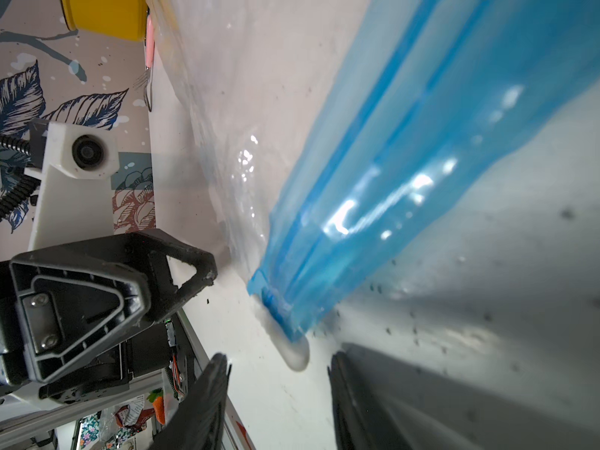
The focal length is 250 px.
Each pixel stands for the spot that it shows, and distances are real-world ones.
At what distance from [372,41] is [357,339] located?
8.4 centimetres

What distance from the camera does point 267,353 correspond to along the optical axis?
5.87 inches

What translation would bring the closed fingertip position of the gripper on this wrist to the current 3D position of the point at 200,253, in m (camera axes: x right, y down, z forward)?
(-0.057, -0.032, 0.064)

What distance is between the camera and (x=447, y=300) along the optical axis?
6.6 cm

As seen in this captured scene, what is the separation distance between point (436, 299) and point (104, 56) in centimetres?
78.1

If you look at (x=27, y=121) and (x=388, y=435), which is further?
(x=27, y=121)

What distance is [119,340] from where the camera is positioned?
137 mm

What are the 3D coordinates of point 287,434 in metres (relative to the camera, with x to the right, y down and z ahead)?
(-0.008, 0.106, 0.138)

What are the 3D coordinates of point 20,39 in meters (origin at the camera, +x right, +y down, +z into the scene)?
(-0.570, -0.352, 0.461)

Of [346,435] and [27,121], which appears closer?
[346,435]

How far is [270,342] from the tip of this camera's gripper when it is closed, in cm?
5.2

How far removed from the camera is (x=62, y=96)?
1.666 ft

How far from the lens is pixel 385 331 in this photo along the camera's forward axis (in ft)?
0.268

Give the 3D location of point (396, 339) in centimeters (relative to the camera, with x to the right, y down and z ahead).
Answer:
(2.9, 3.2, 7.9)

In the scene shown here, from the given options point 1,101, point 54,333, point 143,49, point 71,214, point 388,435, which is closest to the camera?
point 388,435

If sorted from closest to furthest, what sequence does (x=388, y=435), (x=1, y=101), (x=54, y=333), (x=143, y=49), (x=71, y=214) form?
(x=388, y=435)
(x=54, y=333)
(x=71, y=214)
(x=1, y=101)
(x=143, y=49)

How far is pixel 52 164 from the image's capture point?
141mm

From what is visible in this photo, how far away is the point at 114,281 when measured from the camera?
0.382 ft

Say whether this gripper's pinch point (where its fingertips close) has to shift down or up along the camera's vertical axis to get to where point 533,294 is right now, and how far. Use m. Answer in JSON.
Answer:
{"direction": "up", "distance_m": 0.037}

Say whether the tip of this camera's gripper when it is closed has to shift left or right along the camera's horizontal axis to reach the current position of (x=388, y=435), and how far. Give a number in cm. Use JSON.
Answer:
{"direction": "right", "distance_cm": 2.9}

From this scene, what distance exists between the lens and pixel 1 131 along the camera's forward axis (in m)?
0.460

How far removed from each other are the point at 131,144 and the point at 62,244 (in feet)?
1.864

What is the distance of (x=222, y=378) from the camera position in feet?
0.284

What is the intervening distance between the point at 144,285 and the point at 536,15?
144 mm

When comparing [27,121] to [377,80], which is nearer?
[377,80]

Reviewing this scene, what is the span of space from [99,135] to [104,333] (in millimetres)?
119
